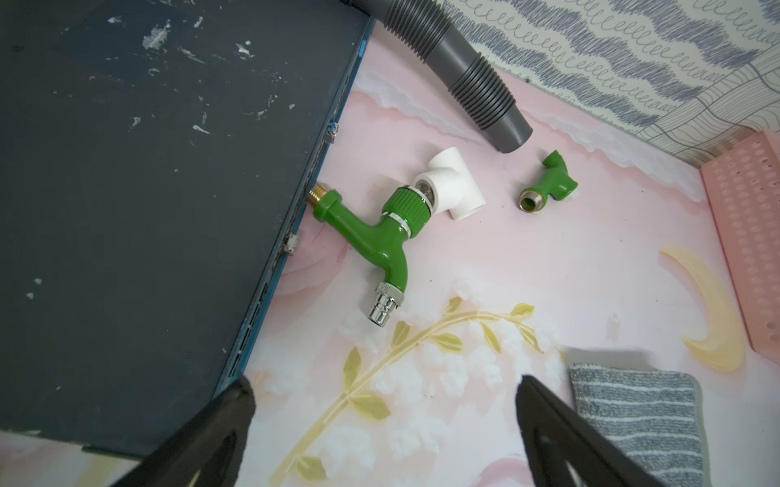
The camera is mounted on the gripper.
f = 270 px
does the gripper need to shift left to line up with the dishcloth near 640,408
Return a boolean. false
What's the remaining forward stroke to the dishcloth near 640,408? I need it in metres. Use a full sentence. The dishcloth near 640,408 lies ahead of the gripper tips, along the gripper axis, by 0.093 metres.
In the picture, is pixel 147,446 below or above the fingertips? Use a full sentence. Pixel 147,446 appears below the fingertips in the picture.
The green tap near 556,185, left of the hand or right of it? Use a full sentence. For alignment with the green tap near 556,185, the direction of travel is right.
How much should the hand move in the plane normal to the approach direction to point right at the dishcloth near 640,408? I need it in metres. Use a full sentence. In the end effector's frame, pointing the fingers straight at the dishcloth near 640,408 calls for a shift of 0.231 metres to the right and 0.153 metres down.
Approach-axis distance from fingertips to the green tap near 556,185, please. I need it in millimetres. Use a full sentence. The approach depth from the fingertips to the green tap near 556,185 is about 250 millimetres.
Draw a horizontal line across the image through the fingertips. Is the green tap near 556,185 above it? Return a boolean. True.
